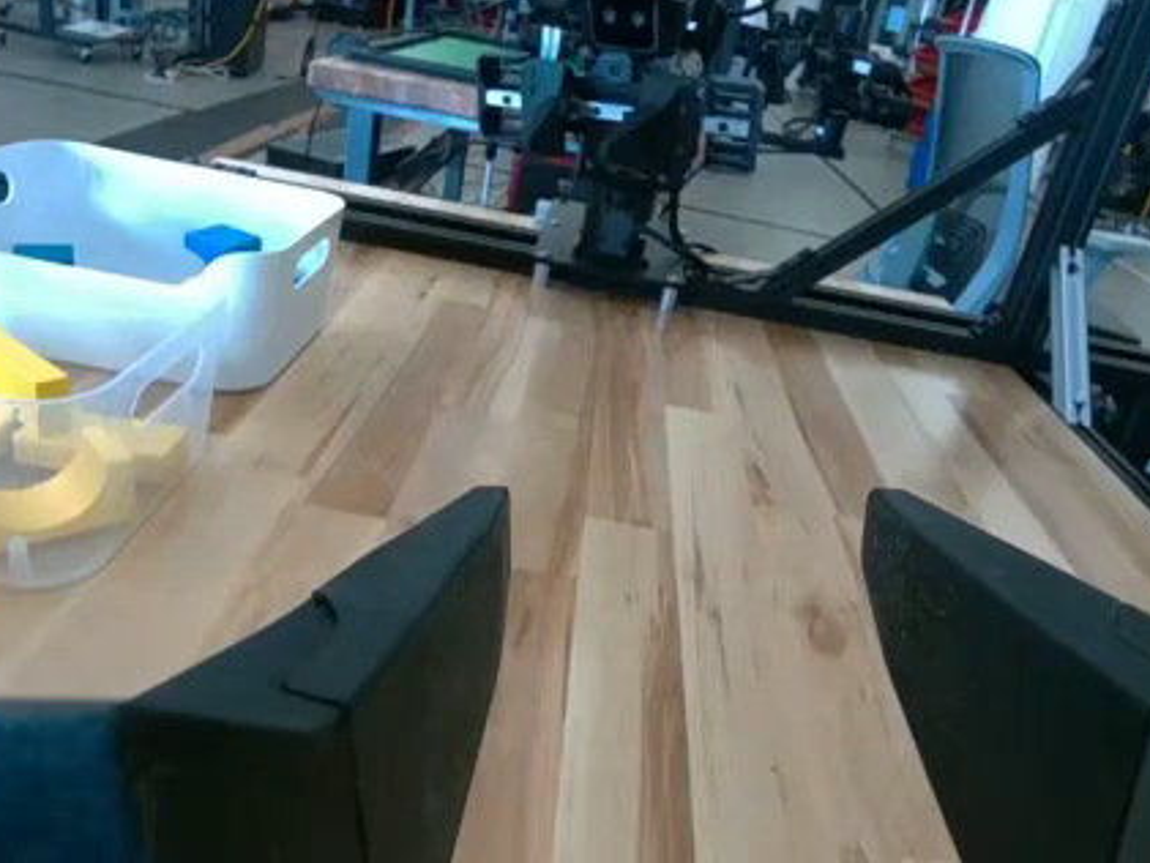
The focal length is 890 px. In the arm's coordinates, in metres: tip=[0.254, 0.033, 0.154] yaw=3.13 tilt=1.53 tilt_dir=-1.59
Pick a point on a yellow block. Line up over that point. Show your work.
Yellow block: pixel (6, 372)
Going straight down, the gripper lands: below the image
Error right in the image ≈ -0.256 m
Error up in the image ≈ 0.253 m
Image right, in the arm's axes = (cos(yaw), sin(yaw)) = (cos(3.13), sin(3.13)) = (-1.000, 0.012)
Image up, in the arm's axes = (-sin(yaw), cos(yaw)) = (-0.012, -1.000)
Move = error right * image right + error up * image up = -0.256 * (-1.000, 0.012) + 0.253 * (-0.012, -1.000) = (0.253, -0.256) m
Goal = tip + move = (0.254, 0.033) + (0.253, -0.256) = (0.507, -0.223) m
Distance to move = sqrt(0.253^2 + (-0.256)^2) = 0.360 m
Lined up before moving (within 0.02 m)? 0.360 >= 0.02, so no
